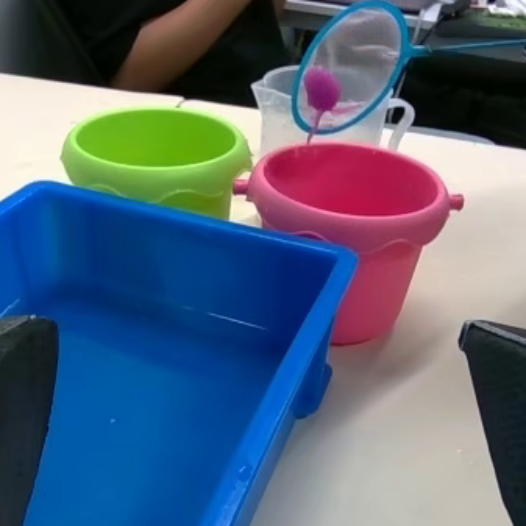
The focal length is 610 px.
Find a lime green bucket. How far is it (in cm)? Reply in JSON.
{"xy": [181, 149], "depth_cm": 42.2}
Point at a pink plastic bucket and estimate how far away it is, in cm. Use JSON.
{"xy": [366, 199], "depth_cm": 38.5}
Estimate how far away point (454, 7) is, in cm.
109.3
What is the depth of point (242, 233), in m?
0.313
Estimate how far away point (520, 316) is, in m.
0.388
